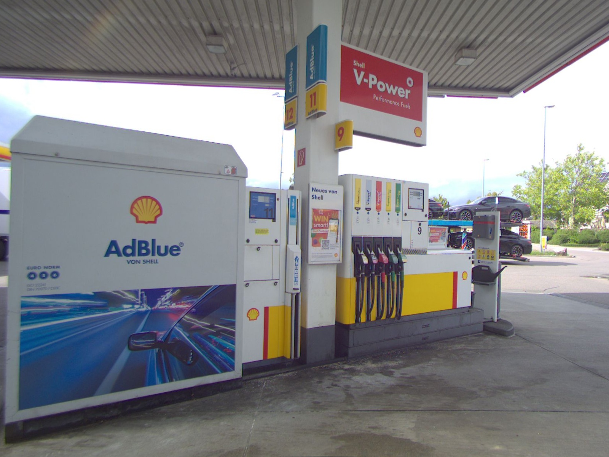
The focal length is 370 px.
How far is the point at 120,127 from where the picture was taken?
3176 millimetres

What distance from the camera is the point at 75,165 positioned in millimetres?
2983

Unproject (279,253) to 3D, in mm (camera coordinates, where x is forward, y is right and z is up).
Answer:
(3984, -253, -248)

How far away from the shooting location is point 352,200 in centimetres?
444

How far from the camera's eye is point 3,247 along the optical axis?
9.05 ft

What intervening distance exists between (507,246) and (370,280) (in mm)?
18681

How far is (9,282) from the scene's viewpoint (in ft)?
9.17

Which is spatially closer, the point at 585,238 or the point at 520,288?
the point at 520,288

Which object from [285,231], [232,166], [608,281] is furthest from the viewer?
[608,281]

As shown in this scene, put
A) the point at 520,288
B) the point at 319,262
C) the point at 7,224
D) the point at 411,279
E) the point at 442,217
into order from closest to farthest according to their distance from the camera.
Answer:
the point at 7,224
the point at 319,262
the point at 411,279
the point at 520,288
the point at 442,217

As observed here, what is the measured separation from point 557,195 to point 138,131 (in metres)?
67.1

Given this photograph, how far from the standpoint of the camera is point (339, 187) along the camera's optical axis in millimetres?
4428

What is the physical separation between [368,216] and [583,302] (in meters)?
7.47

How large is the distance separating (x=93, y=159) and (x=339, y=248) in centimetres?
261

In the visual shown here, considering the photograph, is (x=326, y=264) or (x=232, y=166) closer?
(x=232, y=166)

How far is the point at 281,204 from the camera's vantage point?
13.2 feet

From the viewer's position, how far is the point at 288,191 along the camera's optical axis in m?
4.06

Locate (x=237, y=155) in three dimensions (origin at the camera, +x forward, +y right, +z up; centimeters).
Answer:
(360, -63, 66)

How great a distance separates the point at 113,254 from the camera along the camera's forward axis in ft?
10.2

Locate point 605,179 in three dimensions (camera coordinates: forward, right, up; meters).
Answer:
(58.66, 49.30, 7.68)

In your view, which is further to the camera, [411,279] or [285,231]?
[411,279]

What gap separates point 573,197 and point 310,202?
6849 cm

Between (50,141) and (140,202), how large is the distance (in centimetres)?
73
